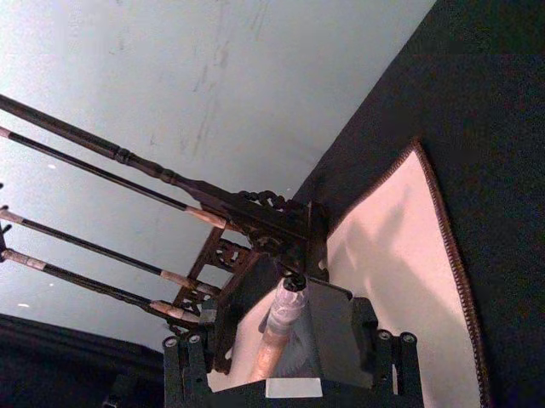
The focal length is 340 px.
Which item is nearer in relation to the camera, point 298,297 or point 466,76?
point 298,297

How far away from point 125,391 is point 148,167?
37.5 centimetres

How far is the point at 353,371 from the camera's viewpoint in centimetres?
18.5

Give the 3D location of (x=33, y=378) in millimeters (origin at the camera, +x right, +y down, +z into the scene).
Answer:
(-655, 484, 919)

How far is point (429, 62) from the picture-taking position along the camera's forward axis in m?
0.279

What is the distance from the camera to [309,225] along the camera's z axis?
333 millimetres

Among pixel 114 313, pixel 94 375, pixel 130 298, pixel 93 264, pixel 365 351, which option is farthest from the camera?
pixel 94 375

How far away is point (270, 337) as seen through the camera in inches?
6.61

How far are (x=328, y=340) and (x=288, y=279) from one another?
0.070m

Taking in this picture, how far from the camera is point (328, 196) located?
0.377 metres

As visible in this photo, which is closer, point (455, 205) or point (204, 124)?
point (455, 205)

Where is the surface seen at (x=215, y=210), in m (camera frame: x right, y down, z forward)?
(-0.050, 0.006, 0.306)

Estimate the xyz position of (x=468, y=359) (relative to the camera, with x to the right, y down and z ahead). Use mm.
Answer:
(86, 68, 144)

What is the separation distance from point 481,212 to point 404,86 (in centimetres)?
17.6

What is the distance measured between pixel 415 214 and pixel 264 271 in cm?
29.7

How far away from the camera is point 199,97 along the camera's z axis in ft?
1.373

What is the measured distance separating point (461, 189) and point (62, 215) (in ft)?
2.158

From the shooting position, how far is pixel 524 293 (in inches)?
5.33

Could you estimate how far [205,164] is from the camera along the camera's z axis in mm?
494

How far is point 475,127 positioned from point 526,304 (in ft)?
0.363

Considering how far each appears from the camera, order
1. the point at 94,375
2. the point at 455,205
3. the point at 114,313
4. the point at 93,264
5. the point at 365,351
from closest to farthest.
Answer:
the point at 365,351 < the point at 455,205 < the point at 93,264 < the point at 114,313 < the point at 94,375

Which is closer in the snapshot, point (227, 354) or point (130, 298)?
point (130, 298)

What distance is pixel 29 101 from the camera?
1.478ft
